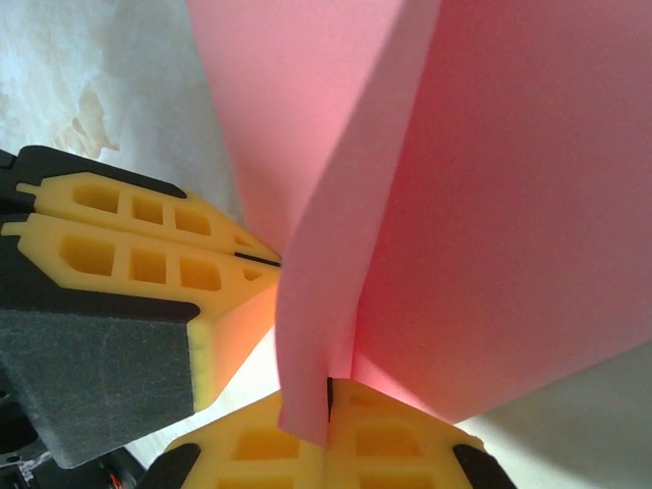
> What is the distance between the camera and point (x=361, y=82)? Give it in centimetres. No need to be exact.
It's roughly 8 centimetres from the lens.
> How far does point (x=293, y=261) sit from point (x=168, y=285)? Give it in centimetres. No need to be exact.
~3 centimetres
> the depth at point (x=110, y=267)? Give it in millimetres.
That's 86 millimetres.
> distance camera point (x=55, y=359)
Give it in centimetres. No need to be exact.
I'd estimate 7 centimetres.
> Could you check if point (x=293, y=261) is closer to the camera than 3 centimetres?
Nope.
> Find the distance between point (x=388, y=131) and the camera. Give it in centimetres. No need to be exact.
Looks like 8 centimetres.
